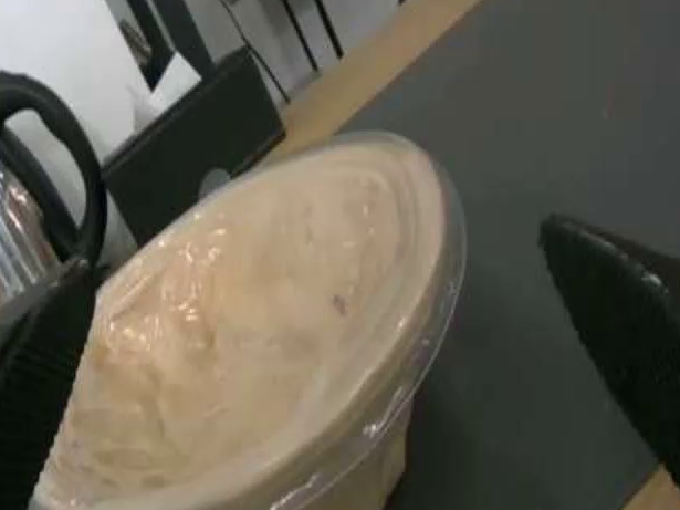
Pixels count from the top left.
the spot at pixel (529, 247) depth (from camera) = 9.4 in.
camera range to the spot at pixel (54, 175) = 27.0 in.
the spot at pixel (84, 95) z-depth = 28.5 in.
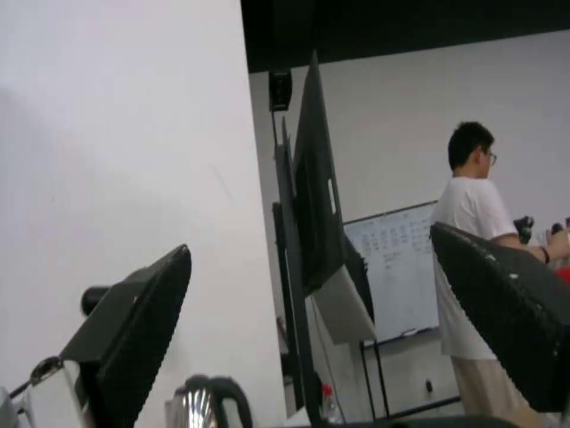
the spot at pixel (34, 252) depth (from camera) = 35.7 in.
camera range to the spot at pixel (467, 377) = 50.8 in.
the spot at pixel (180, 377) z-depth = 33.9 in.
